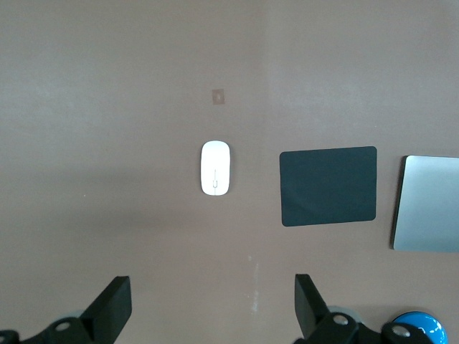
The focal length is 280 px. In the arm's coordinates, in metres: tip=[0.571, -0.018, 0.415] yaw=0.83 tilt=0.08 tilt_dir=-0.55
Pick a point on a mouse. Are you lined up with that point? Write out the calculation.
Mouse: pixel (216, 168)
Spot straight below the gripper: (223, 172)
Error right in the picture ≈ -0.015 m
Error up in the picture ≈ 0.008 m
Picture right, in the arm's axes = (cos(yaw), sin(yaw)) = (cos(0.83), sin(0.83)) = (0.675, 0.738)
Picture up, in the arm's axes = (-sin(yaw), cos(yaw)) = (-0.738, 0.675)
Move = error right × picture right + error up × picture up = -0.015 × (0.675, 0.738) + 0.008 × (-0.738, 0.675) = (-0.016, -0.006) m
Goal = tip + move = (0.571, -0.018) + (-0.016, -0.006) = (0.555, -0.024) m
Distance to move = √((-0.016)² + (-0.006)²) = 0.017 m
Lined up (within 0.02 m)? 0.017 < 0.02, so yes
